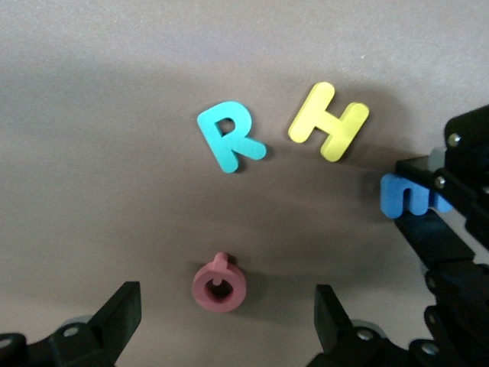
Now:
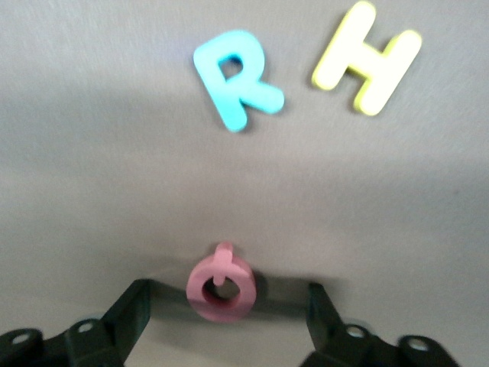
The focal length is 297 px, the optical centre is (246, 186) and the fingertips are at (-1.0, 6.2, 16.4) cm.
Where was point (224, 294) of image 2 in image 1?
[221, 291]
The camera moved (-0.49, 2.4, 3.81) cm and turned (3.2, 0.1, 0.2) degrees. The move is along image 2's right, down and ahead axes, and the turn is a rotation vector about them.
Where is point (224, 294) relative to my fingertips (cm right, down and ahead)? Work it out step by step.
Same point in image 1: (221, 291)
Lens distortion: small
With the camera's turn undone = (221, 291) rotated by (-3.2, -0.1, -0.2) degrees = (220, 310)
Disparity in y = 310 - 294 = 16 px
Pixels from centre = 310 - 186 = 124 px
Depth = (focal length × move down - pixels from centre × move ahead) / disparity = (297 × 2.4 - 124 × 3.81) / 16 = (712.8 - 472.44) / 16 = 240.36 / 16 = 15.0 cm
Right of the camera = (x - centre x) × depth / focal length = (224 - 246) × 15.0 / 297 = -1.1 cm
Down from the camera = (y - centre y) × depth / focal length = (294 - 186) × 15.0 / 297 = 5.5 cm
Offset = (right, down, depth) - fingertips = (-1.1, 5.5, 15.0) - (-1.0, 6.2, 16.4) = (-0.1, -0.7, -1.4) cm
Between the fingers? yes
